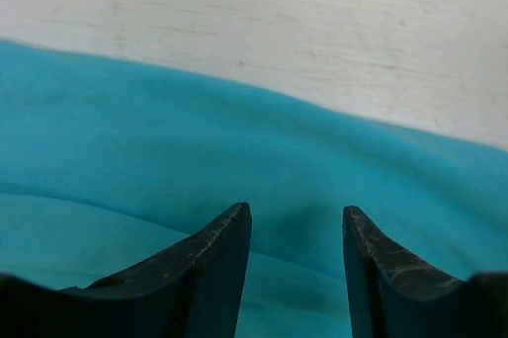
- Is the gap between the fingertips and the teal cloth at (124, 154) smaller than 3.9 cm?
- No
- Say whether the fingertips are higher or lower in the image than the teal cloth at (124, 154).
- Lower
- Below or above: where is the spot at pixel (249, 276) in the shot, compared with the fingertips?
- Below
